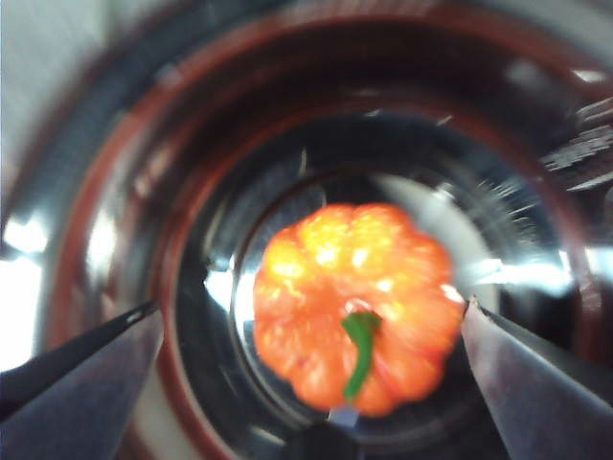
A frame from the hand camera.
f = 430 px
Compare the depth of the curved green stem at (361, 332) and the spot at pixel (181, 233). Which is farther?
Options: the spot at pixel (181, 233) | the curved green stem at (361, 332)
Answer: the spot at pixel (181, 233)
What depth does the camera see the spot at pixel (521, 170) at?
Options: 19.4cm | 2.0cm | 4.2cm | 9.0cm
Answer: 19.4cm
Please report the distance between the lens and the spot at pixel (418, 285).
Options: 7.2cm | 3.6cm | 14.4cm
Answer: 14.4cm
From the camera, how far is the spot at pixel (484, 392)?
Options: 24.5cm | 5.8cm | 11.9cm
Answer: 11.9cm
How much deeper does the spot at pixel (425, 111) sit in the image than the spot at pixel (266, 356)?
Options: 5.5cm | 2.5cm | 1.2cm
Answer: 5.5cm
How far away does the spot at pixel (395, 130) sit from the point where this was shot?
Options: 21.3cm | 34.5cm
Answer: 21.3cm
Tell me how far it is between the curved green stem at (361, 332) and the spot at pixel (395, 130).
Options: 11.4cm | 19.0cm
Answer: 11.4cm
